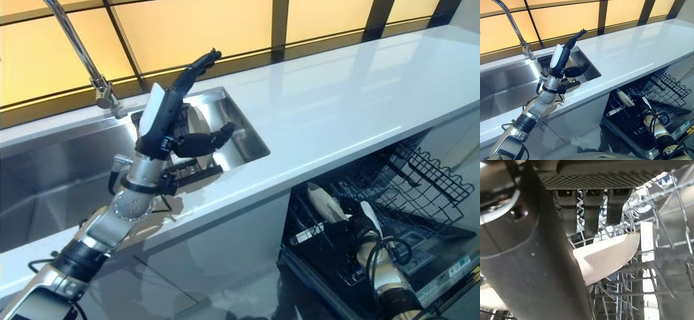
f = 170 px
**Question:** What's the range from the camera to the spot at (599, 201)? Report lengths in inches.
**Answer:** Approximately 5.4 inches

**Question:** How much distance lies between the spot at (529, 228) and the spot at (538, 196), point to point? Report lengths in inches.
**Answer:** Approximately 0.5 inches

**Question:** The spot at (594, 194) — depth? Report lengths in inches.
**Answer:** Approximately 5.1 inches

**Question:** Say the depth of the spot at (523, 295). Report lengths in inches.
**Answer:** Approximately 2.6 inches

